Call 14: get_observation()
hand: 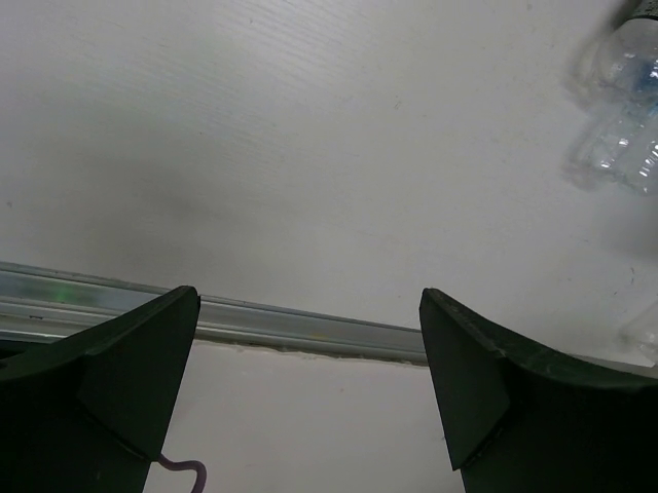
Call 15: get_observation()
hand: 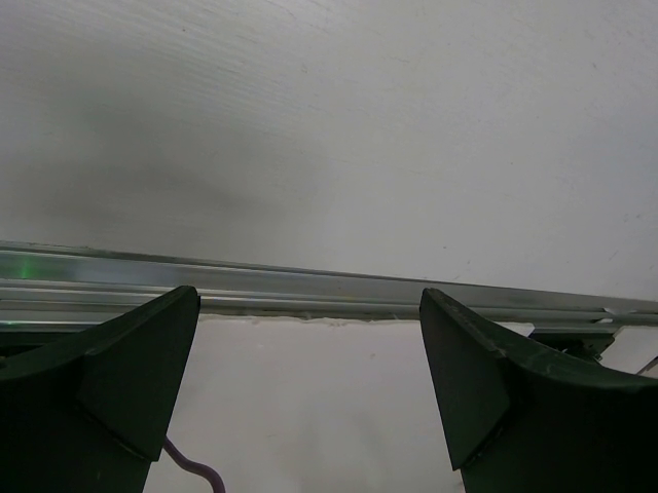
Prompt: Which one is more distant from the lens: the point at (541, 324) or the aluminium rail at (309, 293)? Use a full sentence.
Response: Comparing the aluminium rail at (309, 293) and the point at (541, 324), the more distant object is the point at (541, 324).

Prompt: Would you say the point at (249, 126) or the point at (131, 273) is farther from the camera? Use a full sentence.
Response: Comparing the point at (249, 126) with the point at (131, 273), the object at greater depth is the point at (131, 273).

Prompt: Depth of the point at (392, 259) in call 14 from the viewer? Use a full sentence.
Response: The point at (392, 259) in call 14 sits 38.4 cm from the camera.

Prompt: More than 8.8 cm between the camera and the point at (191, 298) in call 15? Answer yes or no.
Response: Yes

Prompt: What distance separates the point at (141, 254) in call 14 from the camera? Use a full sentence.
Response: From the lens, the point at (141, 254) in call 14 is about 30.8 cm away.

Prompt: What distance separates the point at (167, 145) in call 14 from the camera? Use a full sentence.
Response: The depth of the point at (167, 145) in call 14 is 27.4 cm.

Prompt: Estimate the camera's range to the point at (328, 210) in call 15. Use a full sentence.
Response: Relative to the camera, the point at (328, 210) in call 15 sits at a depth of 27.2 cm.

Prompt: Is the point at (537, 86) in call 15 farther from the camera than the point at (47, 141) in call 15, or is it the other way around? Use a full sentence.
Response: Between the point at (47, 141) in call 15 and the point at (537, 86) in call 15, the one that lies farther from the camera is the point at (537, 86) in call 15.

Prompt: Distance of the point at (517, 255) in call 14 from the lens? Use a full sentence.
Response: The point at (517, 255) in call 14 sits 43.3 cm from the camera.

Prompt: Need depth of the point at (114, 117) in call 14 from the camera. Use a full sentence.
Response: The point at (114, 117) in call 14 appears at a camera distance of 25.7 cm.

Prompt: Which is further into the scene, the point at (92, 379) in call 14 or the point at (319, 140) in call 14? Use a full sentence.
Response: Between the point at (319, 140) in call 14 and the point at (92, 379) in call 14, the one that lies farther from the camera is the point at (319, 140) in call 14.

